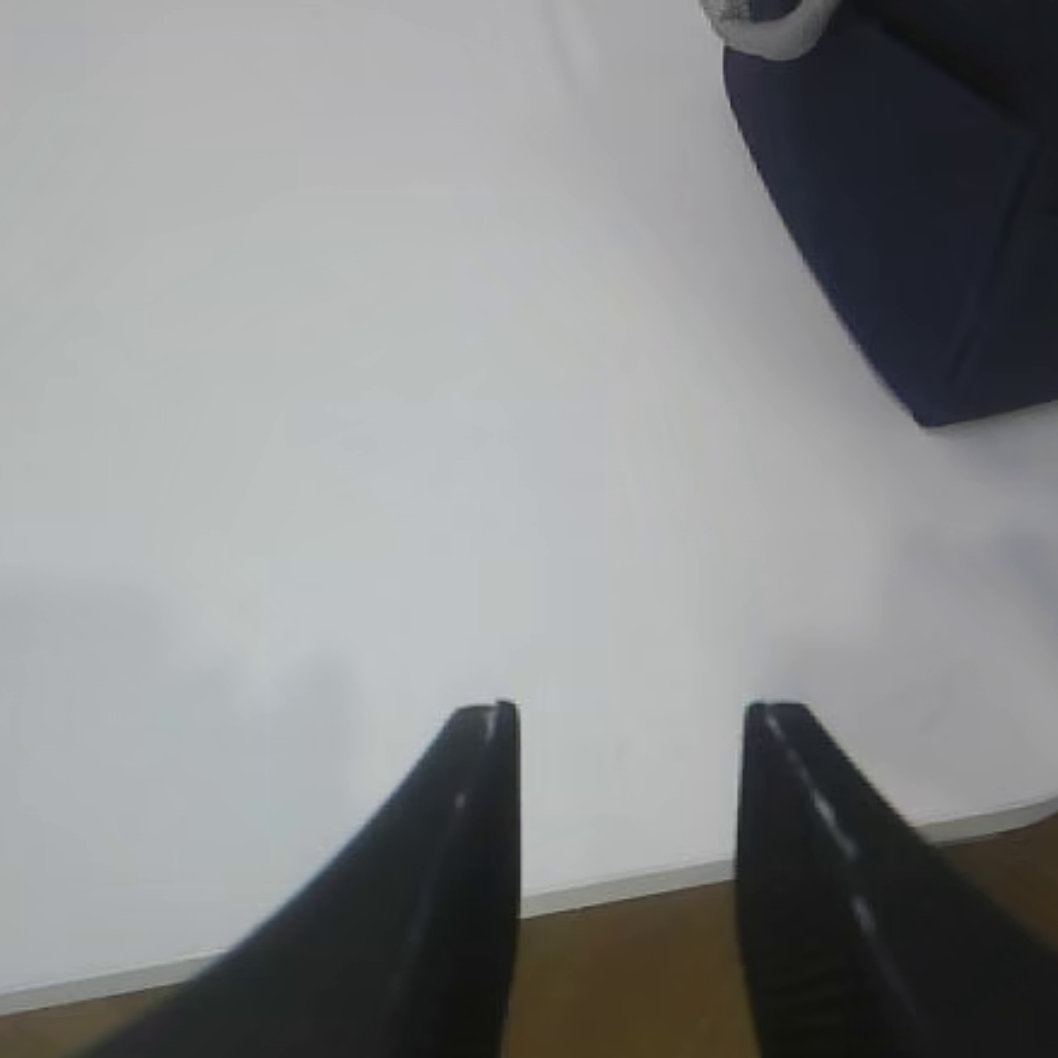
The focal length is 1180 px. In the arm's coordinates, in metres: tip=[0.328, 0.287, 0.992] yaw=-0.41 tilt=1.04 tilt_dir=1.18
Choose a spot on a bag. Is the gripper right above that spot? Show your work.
Bag: at (1044, 155)
Going straight down, the gripper lands: below the picture
Gap right in the picture ≈ 0.114 m
Gap up in the picture ≈ 0.226 m
Picture right, in the arm's axes = (cos(yaw), sin(yaw)) = (cos(-0.41), sin(-0.41)) = (0.917, -0.399)
Picture up, in the arm's axes = (-sin(yaw), cos(yaw)) = (0.399, 0.917)
Move = gap right × picture right + gap up × picture up = 0.114 × (0.917, -0.399) + 0.226 × (0.399, 0.917) = (0.195, 0.162) m
Goal = tip + move = (0.328, 0.287) + (0.195, 0.162) = (0.523, 0.449) m
Length of the move = √(0.195² + 0.162²) = 0.254 m
Lined up (within 0.02 m)? 0.254 ≥ 0.02, so no
